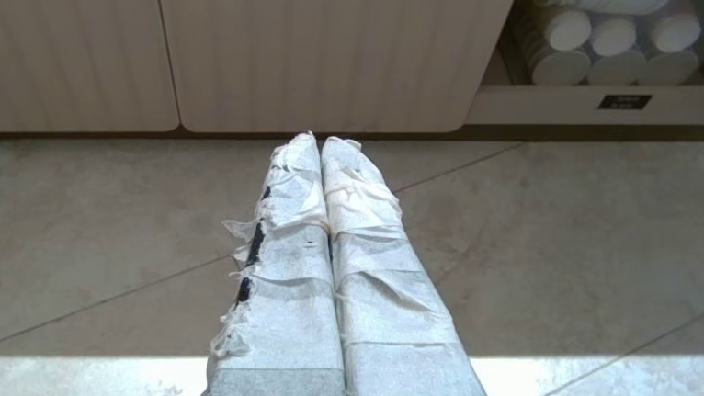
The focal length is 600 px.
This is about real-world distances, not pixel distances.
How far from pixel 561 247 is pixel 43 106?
30.75 inches

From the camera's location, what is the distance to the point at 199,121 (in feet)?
2.89

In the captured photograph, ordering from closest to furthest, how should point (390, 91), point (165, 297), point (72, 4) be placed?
point (72, 4), point (165, 297), point (390, 91)

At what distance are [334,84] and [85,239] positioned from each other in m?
0.42

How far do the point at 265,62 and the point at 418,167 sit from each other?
0.31 metres

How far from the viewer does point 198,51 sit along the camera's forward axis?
76.5 centimetres

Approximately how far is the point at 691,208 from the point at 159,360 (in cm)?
81.7

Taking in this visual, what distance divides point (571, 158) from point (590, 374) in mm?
361

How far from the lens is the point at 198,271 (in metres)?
0.82

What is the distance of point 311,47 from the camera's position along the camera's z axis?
0.78 meters

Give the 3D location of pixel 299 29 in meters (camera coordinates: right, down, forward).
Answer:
(-0.068, -0.213, 0.752)

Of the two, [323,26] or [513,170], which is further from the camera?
[513,170]

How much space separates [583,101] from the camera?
0.95 metres

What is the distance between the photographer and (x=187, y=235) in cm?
85.1

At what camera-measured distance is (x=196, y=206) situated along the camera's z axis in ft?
2.89

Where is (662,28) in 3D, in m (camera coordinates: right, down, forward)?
(0.430, -0.238, 0.899)

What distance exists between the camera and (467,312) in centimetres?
83.3

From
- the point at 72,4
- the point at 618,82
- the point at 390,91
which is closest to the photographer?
the point at 72,4

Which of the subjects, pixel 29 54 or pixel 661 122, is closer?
pixel 29 54

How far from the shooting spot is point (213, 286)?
2.657ft

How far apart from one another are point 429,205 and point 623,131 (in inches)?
14.57

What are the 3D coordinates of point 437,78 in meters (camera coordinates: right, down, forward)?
(0.115, -0.166, 0.850)

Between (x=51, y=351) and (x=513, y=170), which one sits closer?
(x=51, y=351)
